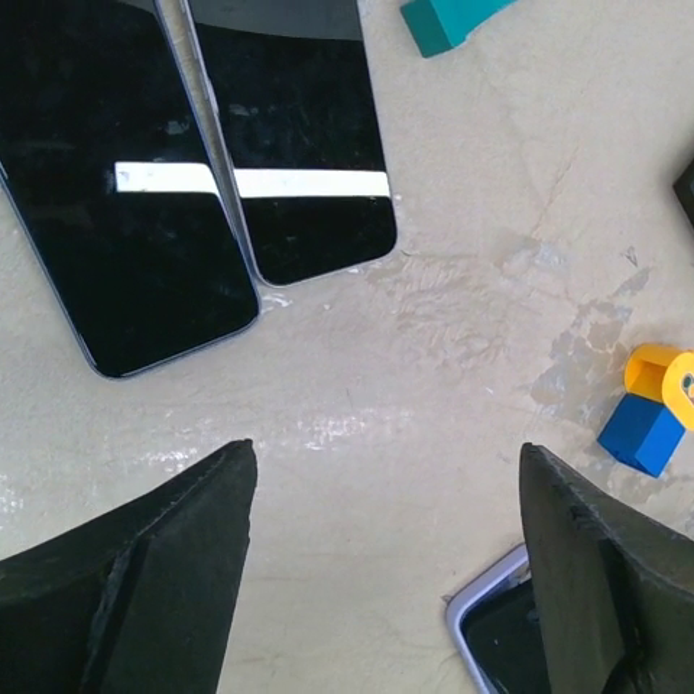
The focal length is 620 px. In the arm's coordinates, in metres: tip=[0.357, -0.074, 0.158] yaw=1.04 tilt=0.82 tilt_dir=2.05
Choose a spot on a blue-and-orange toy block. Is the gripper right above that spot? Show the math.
Blue-and-orange toy block: pixel (661, 408)
Where the gripper would land: (233, 355)
Offset right in the picture ≈ 0.255 m
Offset up in the picture ≈ -0.051 m
Picture right, in the arm's axes = (cos(yaw), sin(yaw)) = (cos(1.04), sin(1.04)) = (0.506, 0.862)
Picture up, in the arm's axes = (-sin(yaw), cos(yaw)) = (-0.862, 0.506)
Move = offset right * picture right + offset up * picture up = 0.255 * (0.506, 0.862) + (-0.051) * (-0.862, 0.506) = (0.173, 0.194) m
Target = tip + move = (0.357, -0.074) + (0.173, 0.194) = (0.530, 0.120) m
Distance to move = sqrt(0.173^2 + 0.194^2) = 0.260 m
Lined up (within 0.02 m)? 0.260 >= 0.02, so no
